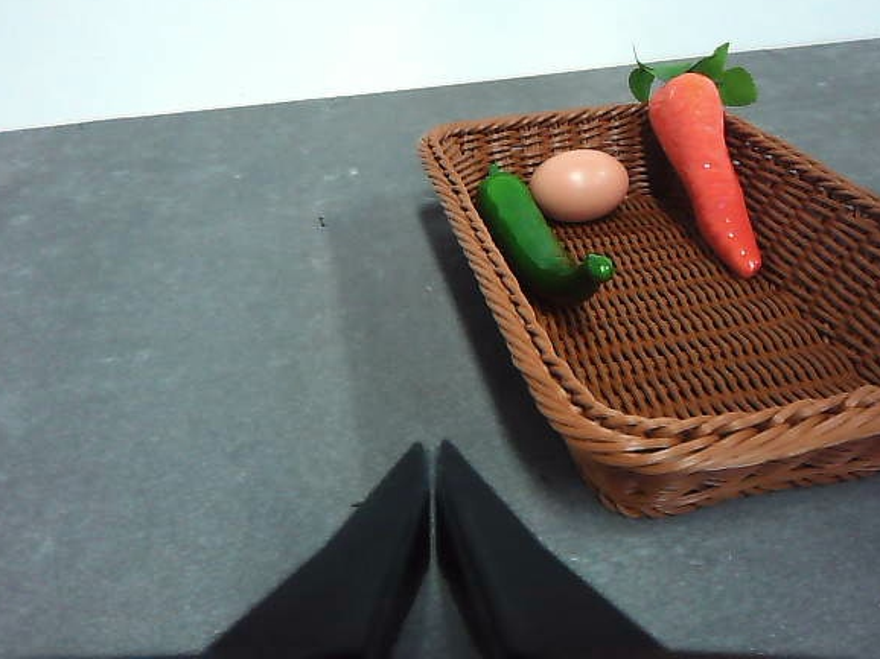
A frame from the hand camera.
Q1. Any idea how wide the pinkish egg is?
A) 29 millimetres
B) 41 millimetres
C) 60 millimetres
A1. C

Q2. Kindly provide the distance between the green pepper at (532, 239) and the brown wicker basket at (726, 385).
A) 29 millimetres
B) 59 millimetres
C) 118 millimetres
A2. C

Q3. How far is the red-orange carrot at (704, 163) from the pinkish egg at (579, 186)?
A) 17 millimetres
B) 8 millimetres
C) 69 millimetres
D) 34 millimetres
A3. C

